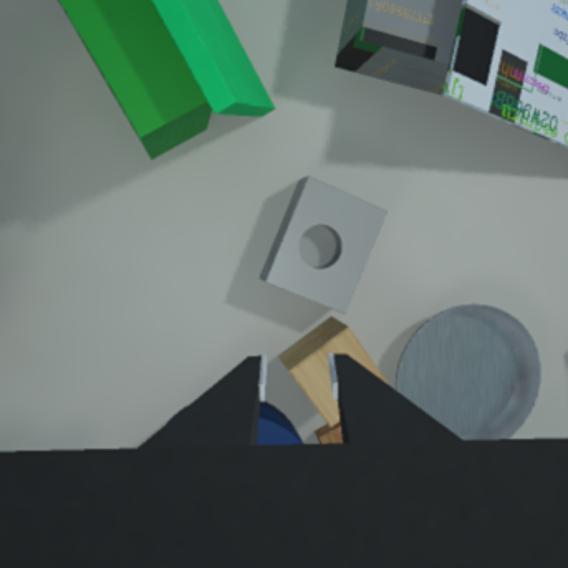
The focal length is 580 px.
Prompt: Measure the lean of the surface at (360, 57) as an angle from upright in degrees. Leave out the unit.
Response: 0

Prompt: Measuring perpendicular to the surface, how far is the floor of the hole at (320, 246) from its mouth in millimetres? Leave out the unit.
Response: 16

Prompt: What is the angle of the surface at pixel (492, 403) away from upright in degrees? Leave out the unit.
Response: 90

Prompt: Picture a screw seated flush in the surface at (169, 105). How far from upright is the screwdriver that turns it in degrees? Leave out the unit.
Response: 0

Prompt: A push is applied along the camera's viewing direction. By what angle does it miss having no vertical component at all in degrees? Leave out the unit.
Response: 79

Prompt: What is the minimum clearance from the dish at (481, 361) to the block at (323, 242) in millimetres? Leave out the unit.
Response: 54

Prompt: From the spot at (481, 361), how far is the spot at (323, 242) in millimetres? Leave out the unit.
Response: 151

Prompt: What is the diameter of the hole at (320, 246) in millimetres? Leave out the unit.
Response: 28

